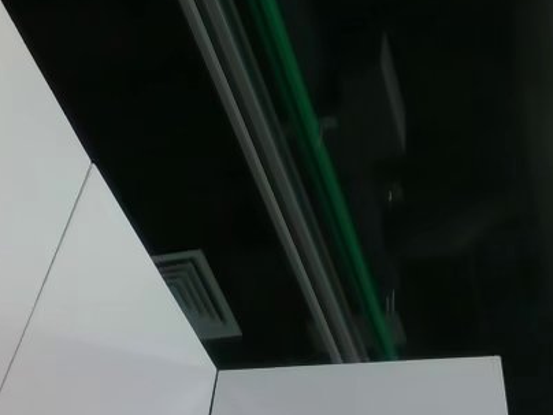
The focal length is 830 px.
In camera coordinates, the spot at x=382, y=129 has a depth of 2.61 m.
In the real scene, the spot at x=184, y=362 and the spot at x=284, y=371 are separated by 0.15 m, point to point.
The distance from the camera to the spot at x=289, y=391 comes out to 1.10 m.
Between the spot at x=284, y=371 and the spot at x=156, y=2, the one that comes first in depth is the spot at x=284, y=371.
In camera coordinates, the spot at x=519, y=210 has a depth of 2.86 m.
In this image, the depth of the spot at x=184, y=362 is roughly 1.05 m.
